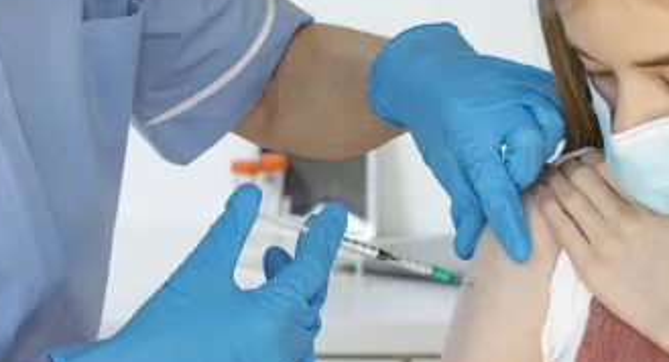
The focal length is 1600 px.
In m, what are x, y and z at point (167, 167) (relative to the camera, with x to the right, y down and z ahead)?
(-0.29, -0.02, 2.79)

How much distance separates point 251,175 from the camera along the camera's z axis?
2.67 m

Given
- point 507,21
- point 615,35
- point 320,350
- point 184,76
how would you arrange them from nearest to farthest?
point 615,35
point 184,76
point 320,350
point 507,21

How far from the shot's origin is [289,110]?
5.53 ft

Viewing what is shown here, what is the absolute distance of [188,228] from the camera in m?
2.79

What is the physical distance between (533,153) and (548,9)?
0.13 meters

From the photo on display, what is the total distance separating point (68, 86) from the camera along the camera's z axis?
1.41 meters

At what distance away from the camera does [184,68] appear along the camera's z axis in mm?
1620

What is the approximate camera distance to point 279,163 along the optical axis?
264 cm

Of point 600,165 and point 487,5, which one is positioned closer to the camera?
point 600,165

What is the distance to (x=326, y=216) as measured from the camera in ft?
4.63

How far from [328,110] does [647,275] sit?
1.56 feet

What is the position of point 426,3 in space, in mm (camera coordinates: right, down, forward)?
(153, -297, 2685)

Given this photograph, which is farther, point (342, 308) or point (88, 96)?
point (342, 308)

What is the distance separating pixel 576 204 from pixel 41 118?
46 centimetres

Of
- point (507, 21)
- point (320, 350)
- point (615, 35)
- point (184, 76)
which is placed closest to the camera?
point (615, 35)

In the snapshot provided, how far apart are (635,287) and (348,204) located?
55.3 inches

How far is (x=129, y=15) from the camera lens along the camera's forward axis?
1.51 metres

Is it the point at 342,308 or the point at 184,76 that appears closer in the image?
the point at 184,76

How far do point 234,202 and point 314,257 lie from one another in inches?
3.2

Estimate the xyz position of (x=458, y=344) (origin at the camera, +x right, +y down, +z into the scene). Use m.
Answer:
(0.10, 0.14, 1.33)

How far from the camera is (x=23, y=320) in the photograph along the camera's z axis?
1.34 metres

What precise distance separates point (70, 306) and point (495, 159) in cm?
39
